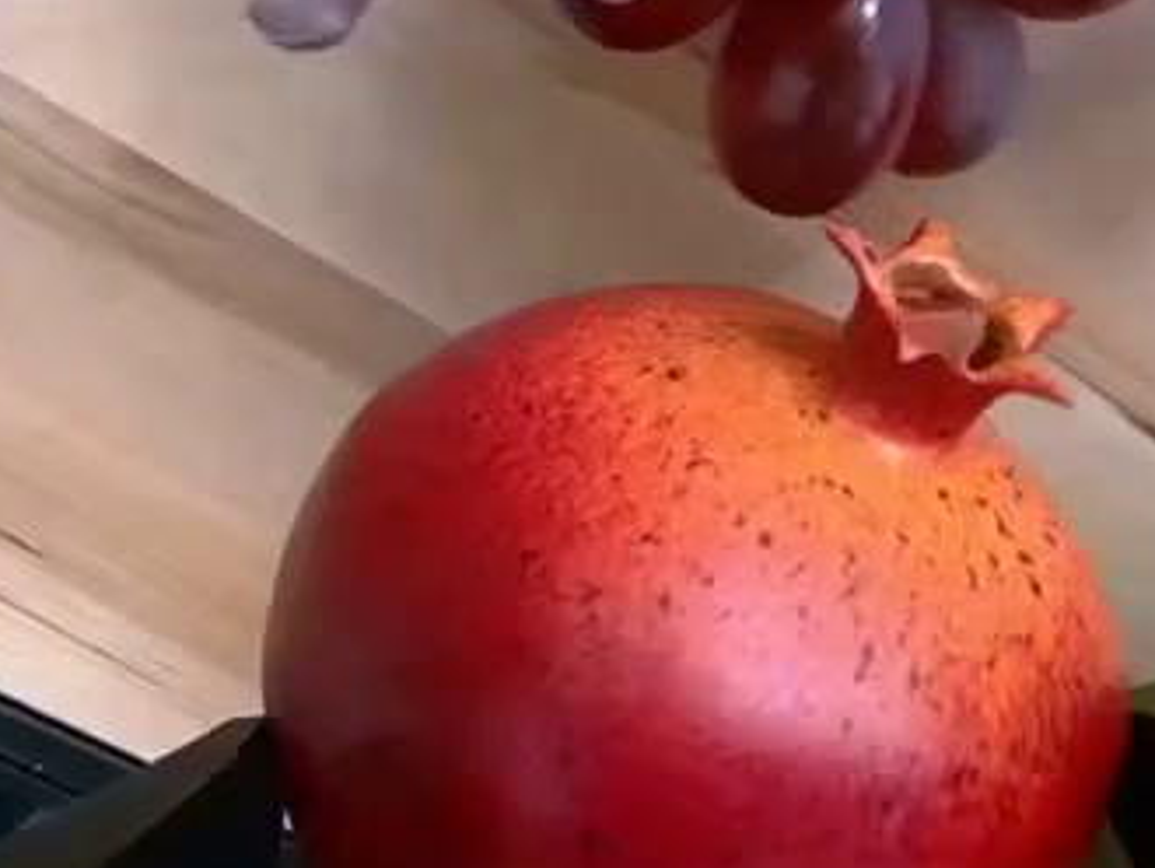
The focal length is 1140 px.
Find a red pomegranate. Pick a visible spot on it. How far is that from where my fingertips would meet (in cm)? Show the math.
Where the fingertips would meet: at (703, 760), depth ≈ 10.9 cm
Red pomegranate: at (701, 705), depth ≈ 7.9 cm
Ahead = object depth − fingertip depth = 7.9 − 10.9 = -3.0 cm
Right of the fingertips ≈ -0.3 cm
Down from the fingertips ≈ -0.9 cm
Straight-line distance = √(ahead² + right² + down²) = √((-3.0)² + (-0.3)² + (-0.9)²) = 3.1 cm
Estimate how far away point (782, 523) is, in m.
0.081
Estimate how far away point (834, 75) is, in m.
0.089
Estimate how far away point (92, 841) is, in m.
0.076
